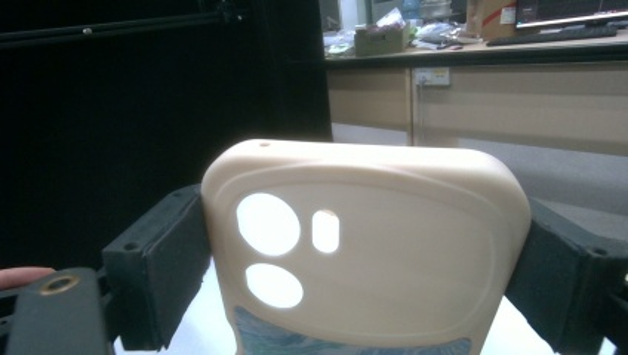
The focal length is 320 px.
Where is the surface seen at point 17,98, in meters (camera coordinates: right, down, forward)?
(-0.753, -0.202, 0.812)

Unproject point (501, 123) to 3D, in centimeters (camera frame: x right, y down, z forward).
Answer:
(86.1, -25.0, 147.0)

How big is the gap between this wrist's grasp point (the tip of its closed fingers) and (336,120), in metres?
2.057

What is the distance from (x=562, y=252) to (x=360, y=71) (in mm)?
1889

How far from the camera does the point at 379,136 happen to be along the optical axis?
2.593 m

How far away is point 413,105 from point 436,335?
1.744 metres

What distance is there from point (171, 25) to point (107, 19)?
19.7 cm

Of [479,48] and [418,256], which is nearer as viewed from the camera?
[418,256]

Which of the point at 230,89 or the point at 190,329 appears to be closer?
the point at 190,329

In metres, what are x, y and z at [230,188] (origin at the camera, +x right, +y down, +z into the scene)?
(-0.019, 0.002, 0.072)

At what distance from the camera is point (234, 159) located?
0.229ft

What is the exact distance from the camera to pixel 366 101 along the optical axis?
74.87 inches

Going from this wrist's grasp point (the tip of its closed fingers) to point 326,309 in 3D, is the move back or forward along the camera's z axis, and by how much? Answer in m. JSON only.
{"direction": "back", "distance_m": 0.033}

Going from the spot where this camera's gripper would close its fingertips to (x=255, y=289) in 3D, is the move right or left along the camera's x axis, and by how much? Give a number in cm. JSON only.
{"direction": "left", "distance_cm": 2.4}

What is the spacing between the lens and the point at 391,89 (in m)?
1.750

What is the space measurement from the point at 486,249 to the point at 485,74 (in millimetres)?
1611

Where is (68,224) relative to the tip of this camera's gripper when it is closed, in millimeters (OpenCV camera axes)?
(-714, 127, 806)

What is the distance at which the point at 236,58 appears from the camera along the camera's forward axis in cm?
138.8

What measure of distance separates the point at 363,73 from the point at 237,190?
1.874 meters

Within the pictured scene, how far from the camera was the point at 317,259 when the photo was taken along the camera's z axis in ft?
0.243

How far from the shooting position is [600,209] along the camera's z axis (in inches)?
57.71

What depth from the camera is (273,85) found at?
149.7 cm

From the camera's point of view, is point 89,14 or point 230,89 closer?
point 89,14

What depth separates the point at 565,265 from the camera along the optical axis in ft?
0.207

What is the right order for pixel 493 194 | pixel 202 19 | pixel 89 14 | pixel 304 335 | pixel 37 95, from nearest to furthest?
1. pixel 493 194
2. pixel 304 335
3. pixel 37 95
4. pixel 89 14
5. pixel 202 19

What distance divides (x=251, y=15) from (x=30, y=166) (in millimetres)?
992

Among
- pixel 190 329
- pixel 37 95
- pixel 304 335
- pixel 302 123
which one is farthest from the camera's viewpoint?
pixel 302 123
